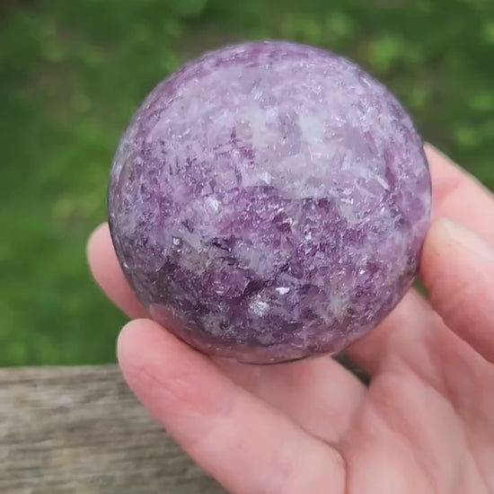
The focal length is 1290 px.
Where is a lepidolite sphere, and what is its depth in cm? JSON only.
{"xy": [270, 203], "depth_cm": 23.9}
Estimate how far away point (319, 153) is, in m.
0.24
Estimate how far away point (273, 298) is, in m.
0.24
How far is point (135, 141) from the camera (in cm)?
25.5
